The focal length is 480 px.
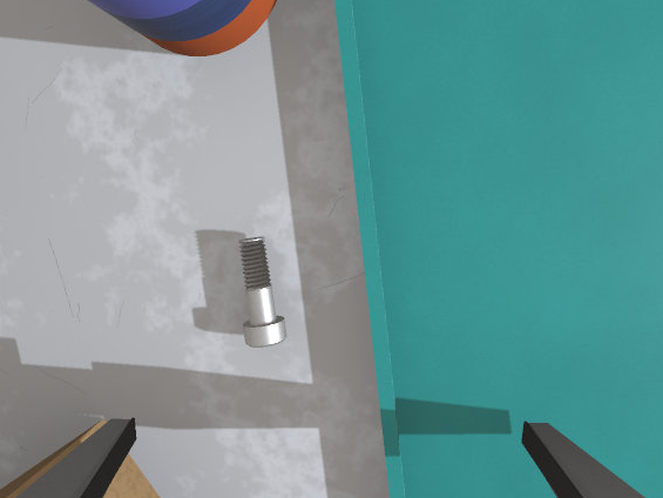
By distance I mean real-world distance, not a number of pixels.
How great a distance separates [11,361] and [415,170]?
14.7 cm

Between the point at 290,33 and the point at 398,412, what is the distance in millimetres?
115

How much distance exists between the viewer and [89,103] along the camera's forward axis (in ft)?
0.477

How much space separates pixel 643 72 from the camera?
125mm

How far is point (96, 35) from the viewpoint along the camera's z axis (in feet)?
0.468

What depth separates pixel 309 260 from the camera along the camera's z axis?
0.144 meters

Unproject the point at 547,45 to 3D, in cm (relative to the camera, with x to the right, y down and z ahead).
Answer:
(5.6, -5.3, 12.7)

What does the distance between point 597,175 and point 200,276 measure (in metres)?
0.117

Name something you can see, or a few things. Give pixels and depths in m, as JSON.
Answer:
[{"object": "bolt", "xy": [259, 297], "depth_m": 0.137}]

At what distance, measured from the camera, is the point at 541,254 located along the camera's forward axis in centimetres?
13.4

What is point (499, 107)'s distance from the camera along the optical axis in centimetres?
13.0

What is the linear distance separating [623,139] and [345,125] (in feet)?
0.241

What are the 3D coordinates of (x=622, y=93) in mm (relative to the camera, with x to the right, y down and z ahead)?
(75, -40, 127)

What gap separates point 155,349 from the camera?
0.502 feet

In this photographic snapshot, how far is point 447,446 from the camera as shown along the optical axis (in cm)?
14.3
